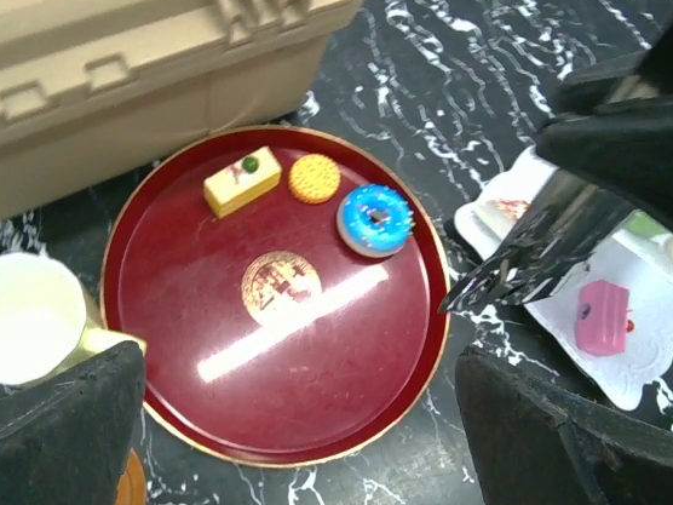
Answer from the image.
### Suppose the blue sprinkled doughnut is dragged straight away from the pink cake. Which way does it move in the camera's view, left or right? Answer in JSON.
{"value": "left"}

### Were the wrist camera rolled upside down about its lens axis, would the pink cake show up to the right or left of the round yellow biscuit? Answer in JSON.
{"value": "left"}

